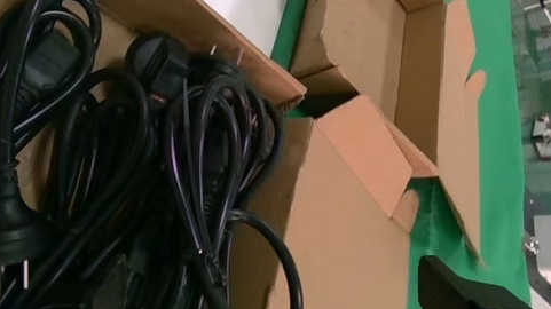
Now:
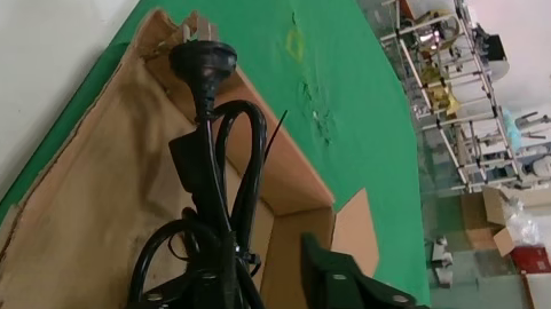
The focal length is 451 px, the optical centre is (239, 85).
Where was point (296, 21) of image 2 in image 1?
out of view
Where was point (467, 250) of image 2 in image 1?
out of view
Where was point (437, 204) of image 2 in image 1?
[539, 87]
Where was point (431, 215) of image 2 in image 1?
[532, 95]
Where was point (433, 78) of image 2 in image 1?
out of view
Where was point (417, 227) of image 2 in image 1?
[508, 50]
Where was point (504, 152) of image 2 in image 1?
out of view
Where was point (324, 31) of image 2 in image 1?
out of view
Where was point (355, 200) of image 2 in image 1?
out of view
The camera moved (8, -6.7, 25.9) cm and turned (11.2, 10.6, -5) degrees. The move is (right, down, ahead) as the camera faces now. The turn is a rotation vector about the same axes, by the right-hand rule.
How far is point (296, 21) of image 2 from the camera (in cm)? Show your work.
In image 1: out of view, so can't triangulate
Depth by eye ≈ 52.0 cm
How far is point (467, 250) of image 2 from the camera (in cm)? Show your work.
In image 1: out of view, so can't triangulate
Depth by eye ≈ 438.6 cm
